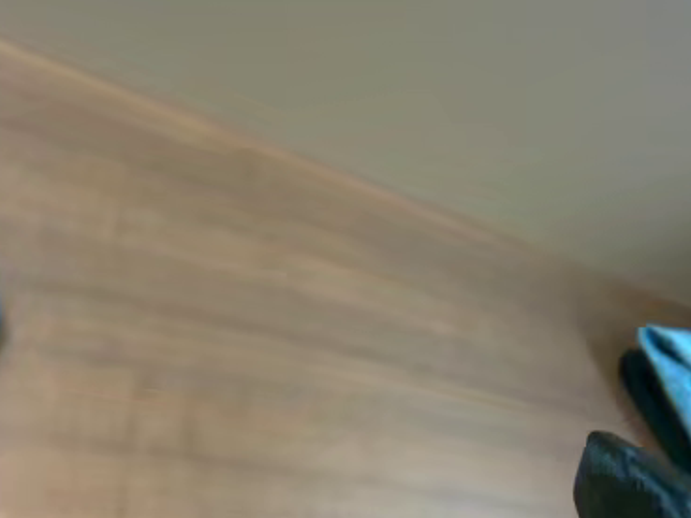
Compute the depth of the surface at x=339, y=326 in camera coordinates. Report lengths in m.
0.483 meters.

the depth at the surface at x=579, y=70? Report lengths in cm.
The camera is 58.3 centimeters from the surface at x=579, y=70.

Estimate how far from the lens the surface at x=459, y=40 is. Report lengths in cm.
53.8 centimeters, roughly.

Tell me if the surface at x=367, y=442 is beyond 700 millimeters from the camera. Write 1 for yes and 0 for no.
0

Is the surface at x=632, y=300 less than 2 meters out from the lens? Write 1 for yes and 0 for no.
1

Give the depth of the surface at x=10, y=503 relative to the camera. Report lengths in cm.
It's roughly 27.3 centimeters from the lens.

